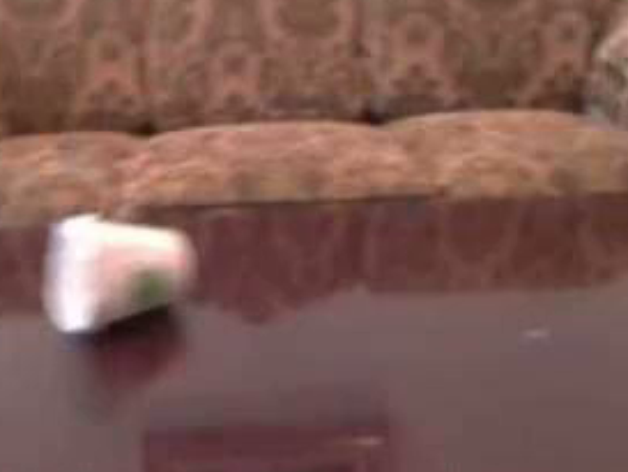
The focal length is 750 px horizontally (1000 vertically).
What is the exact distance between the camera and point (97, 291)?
1.879 ft

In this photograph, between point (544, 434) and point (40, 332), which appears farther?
point (40, 332)

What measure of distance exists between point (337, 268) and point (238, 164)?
23.68 inches

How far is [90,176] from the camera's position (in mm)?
1319

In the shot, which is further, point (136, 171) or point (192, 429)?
point (136, 171)

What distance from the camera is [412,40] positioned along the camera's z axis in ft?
5.856

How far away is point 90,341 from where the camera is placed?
575 millimetres

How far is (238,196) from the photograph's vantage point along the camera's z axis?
4.016 ft

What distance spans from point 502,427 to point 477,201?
0.474 metres

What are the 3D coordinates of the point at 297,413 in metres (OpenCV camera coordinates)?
(-0.012, 0.086, 0.482)

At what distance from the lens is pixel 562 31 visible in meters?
1.822

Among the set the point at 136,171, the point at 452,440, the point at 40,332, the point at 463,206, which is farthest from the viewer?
the point at 136,171

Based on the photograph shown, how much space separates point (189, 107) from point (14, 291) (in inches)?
42.99

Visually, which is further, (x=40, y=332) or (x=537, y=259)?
(x=537, y=259)

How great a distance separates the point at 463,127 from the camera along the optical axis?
1587 millimetres

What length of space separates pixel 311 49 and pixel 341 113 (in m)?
0.133

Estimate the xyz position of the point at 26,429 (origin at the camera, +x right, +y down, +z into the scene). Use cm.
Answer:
(-18.3, 9.2, 45.5)

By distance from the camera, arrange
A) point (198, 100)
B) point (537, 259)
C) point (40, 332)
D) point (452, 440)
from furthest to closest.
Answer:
point (198, 100), point (537, 259), point (40, 332), point (452, 440)

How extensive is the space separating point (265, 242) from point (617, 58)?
4.035 feet

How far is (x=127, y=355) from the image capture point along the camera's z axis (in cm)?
55.2

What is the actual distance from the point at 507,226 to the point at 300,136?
0.698 metres

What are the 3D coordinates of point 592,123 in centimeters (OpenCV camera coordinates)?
(55.5, -17.0, 158.4)

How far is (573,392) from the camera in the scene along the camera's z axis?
20.10 inches
